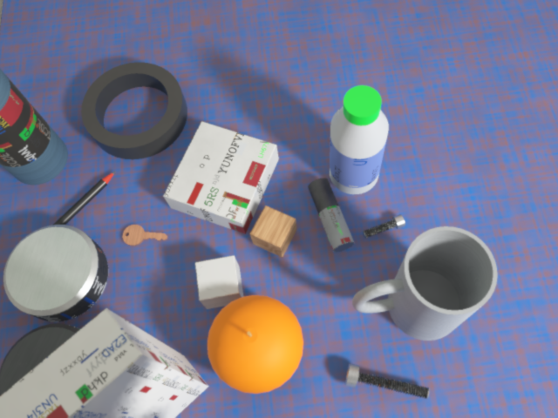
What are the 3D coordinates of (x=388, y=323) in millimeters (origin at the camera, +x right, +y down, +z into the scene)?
(98, 102, 487)

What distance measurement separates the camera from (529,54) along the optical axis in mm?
588

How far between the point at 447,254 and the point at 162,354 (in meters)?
0.239

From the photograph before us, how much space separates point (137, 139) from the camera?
55.2 cm

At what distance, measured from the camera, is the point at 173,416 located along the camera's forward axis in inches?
18.28

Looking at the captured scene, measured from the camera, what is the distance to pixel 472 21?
0.611 metres

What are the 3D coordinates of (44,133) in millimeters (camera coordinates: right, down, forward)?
(-223, -72, 531)

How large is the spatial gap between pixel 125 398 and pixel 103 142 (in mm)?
296

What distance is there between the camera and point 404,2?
24.72 inches

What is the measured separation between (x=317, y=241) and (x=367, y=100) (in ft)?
0.495

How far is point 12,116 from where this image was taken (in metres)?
0.481

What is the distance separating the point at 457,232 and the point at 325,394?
0.180 m

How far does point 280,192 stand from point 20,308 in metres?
0.256

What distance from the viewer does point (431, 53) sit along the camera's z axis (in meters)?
0.597

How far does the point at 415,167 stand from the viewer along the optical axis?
1.788 ft

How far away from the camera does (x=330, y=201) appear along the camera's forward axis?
0.515m

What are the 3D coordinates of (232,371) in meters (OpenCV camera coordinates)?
(-0.036, 0.124, 0.421)

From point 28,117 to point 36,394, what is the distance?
290 mm
